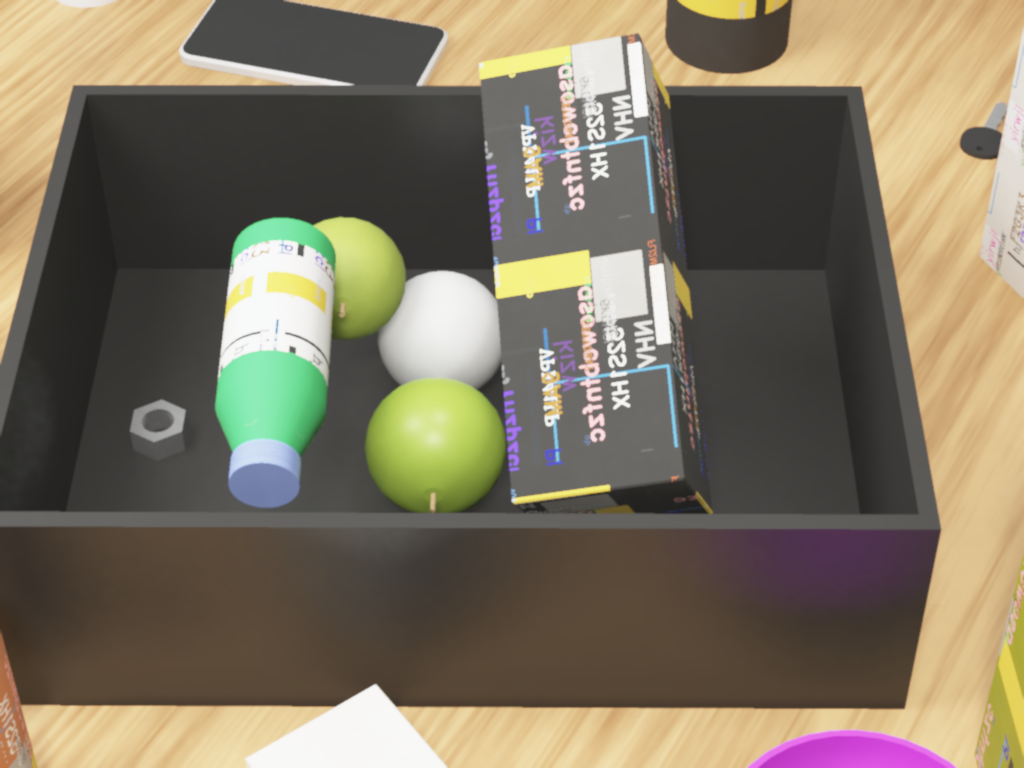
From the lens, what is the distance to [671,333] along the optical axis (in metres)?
0.897

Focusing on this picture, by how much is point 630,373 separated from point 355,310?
0.181m

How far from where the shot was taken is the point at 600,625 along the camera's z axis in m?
0.910

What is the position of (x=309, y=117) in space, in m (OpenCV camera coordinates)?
(-0.103, -0.136, 1.087)

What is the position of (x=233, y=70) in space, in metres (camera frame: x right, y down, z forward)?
(-0.168, -0.189, 1.287)

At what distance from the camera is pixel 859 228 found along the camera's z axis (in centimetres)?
103.3

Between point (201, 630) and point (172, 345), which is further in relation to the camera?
point (172, 345)

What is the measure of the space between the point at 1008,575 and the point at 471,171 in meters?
0.341

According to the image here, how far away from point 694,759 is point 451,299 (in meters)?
0.259

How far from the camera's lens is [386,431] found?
3.255ft

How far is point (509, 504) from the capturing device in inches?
40.72

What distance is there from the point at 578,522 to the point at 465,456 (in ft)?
0.425

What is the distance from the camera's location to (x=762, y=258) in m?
1.150

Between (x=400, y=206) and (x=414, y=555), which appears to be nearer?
(x=414, y=555)

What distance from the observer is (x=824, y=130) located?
1089 millimetres

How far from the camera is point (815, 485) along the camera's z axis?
3.419 ft

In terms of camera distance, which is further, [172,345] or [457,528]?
[172,345]
